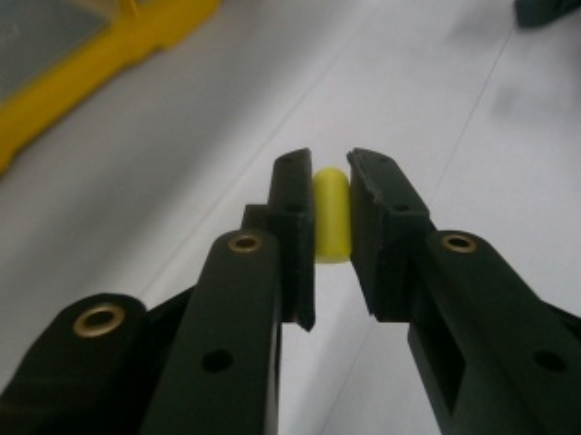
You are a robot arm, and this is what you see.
Which sits closer to the camera, point 423,35 or point 100,303, in this frame? Reply in plain English. Answer: Should be point 100,303.
Which one is more in the foreground, point 190,275 or point 122,76? Reply in plain English. Answer: It looks like point 190,275 is nearer.
How far does the camera sit from the white counter at 484,117? Give it in cm. Reply in plain English. Answer: It's about 23.9 centimetres away.
